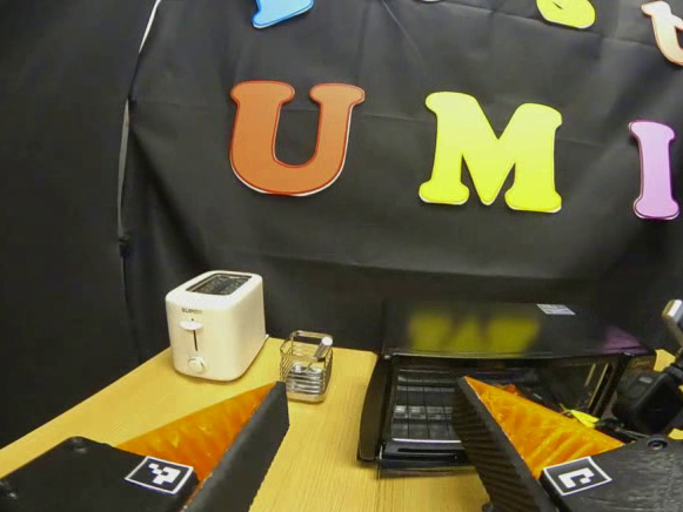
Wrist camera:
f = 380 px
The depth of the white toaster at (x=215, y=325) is 0.505 meters.
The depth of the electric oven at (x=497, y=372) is 0.321 meters.
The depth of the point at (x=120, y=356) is 0.807 meters.
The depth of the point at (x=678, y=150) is 0.645 meters.
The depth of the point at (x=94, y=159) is 0.667 meters.
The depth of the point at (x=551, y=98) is 0.725 meters.
